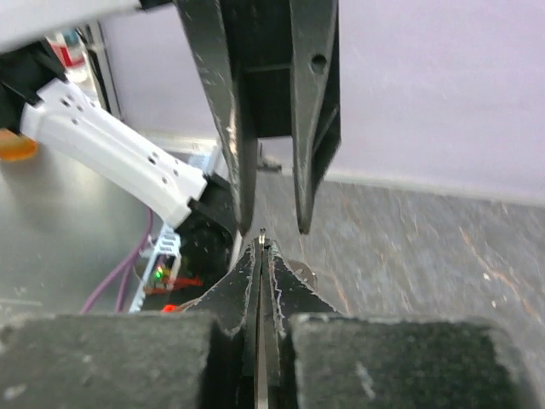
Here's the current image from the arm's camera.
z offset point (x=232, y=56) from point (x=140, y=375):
151 millimetres
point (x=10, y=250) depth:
524 millimetres
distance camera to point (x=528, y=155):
718 millimetres
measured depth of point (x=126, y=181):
410 millimetres
